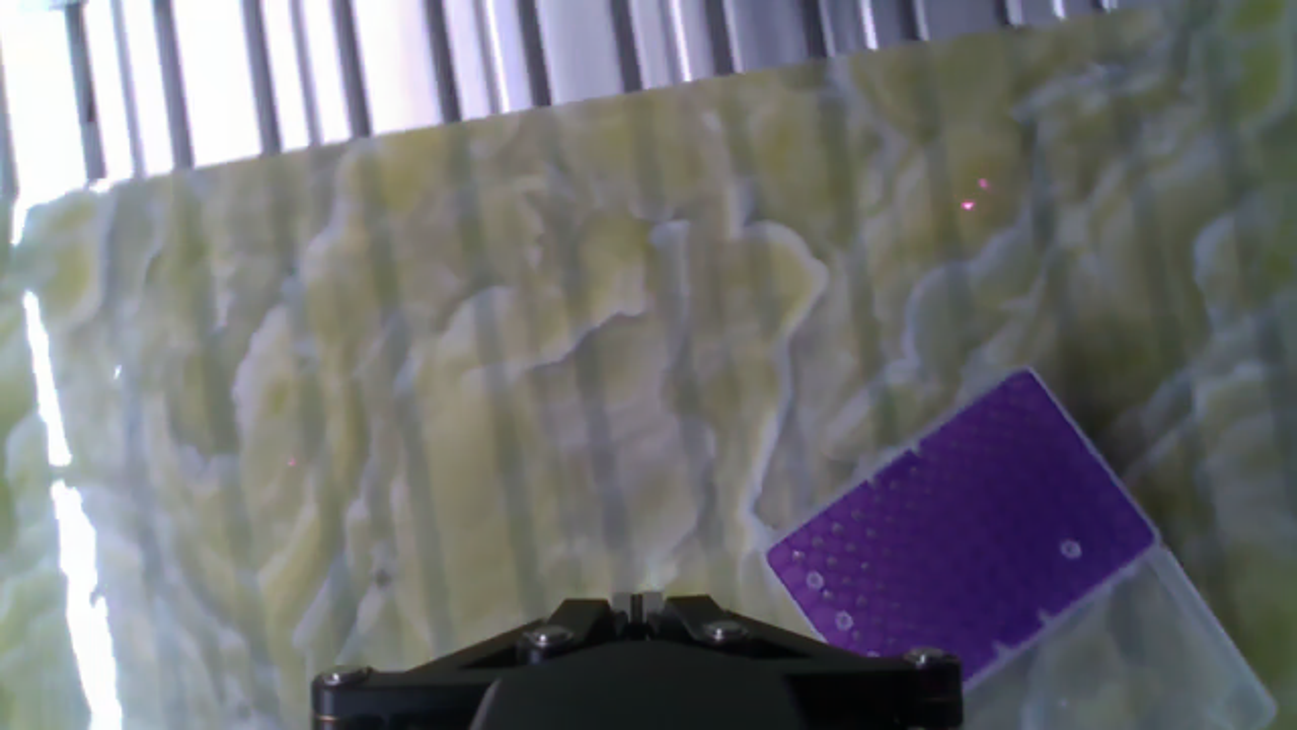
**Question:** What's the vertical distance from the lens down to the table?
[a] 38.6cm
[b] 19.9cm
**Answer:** a

